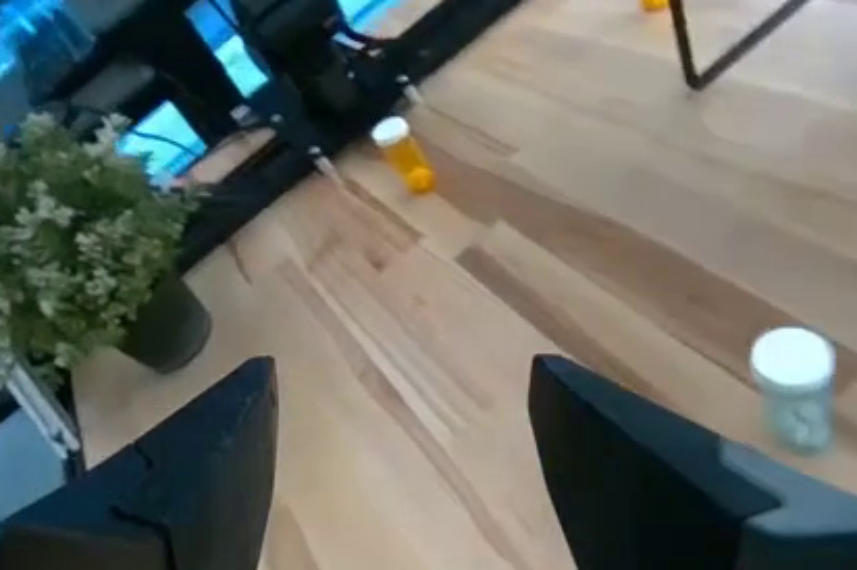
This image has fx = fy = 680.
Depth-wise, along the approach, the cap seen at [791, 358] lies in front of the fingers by 0.132 m.
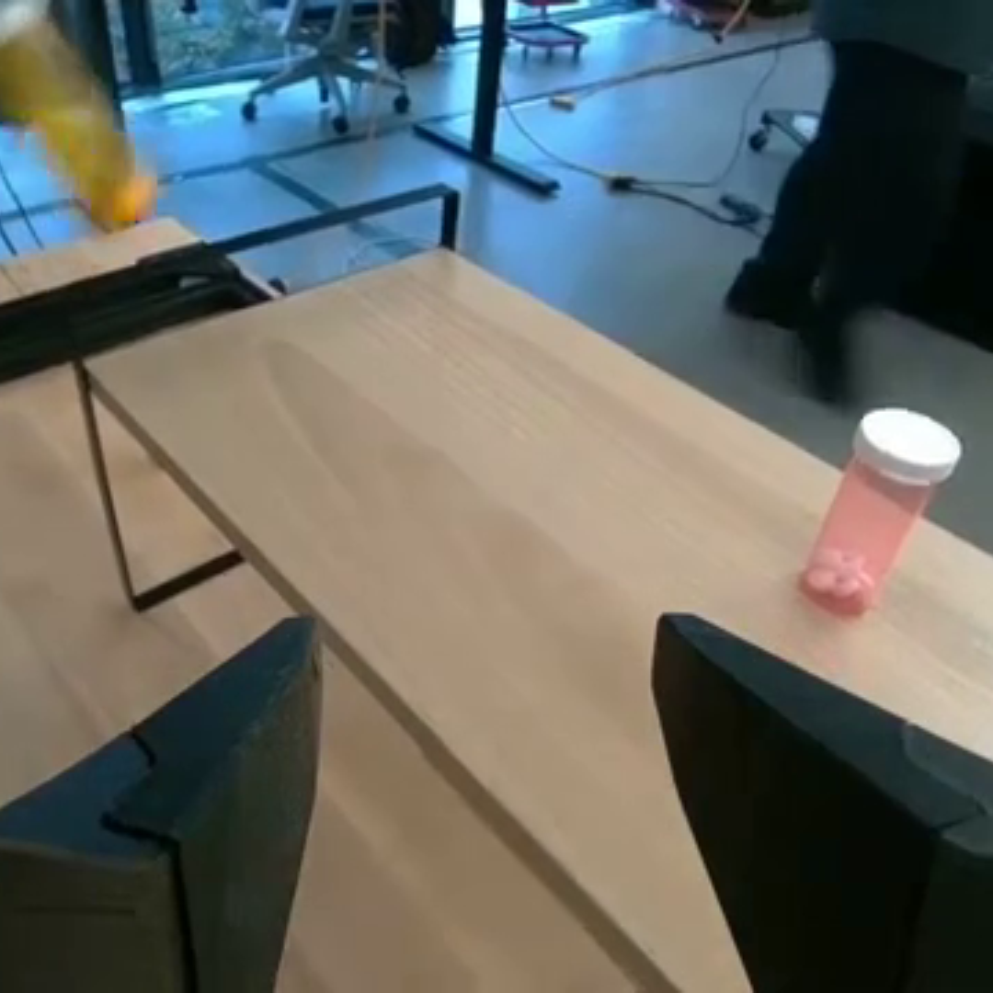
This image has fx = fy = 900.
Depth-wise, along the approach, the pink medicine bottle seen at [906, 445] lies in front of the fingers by 0.139 m.
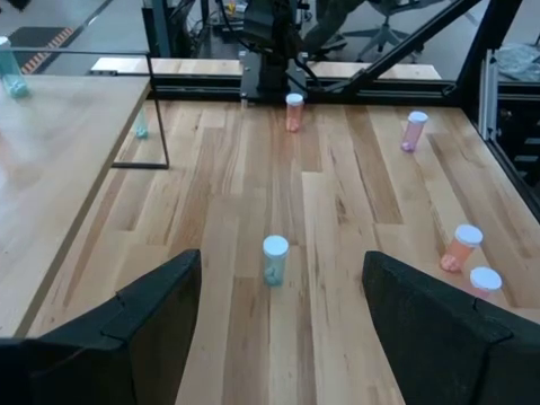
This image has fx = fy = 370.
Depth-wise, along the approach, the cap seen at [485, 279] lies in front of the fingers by 0.209 m.
